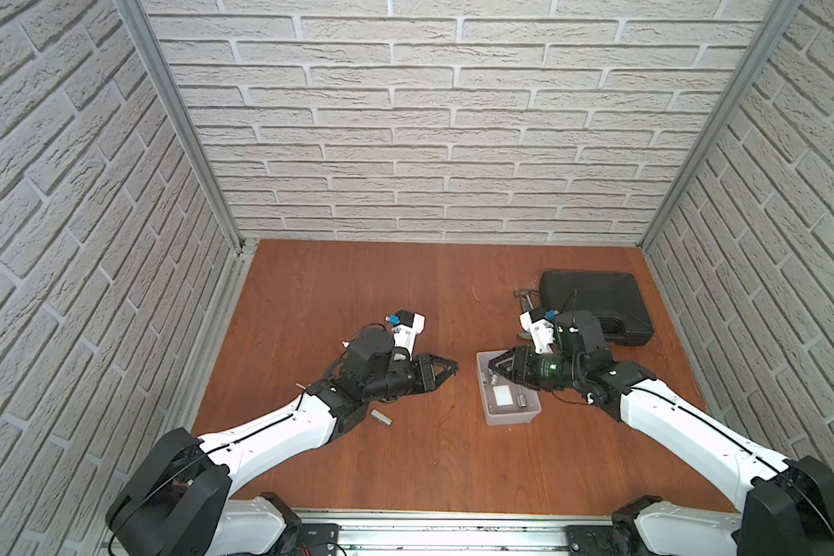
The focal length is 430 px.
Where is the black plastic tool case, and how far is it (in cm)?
(564, 293), 106.7 cm
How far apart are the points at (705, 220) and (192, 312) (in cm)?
125.6
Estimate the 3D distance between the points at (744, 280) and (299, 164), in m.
1.03
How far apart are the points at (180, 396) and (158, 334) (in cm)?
17.4
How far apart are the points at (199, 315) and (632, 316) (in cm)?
105.8
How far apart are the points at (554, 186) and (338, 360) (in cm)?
76.2
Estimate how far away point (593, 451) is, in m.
0.87
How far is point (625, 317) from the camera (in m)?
1.00
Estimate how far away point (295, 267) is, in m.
1.18
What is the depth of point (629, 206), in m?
1.17
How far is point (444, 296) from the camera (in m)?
1.12
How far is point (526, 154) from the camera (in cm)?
105.3
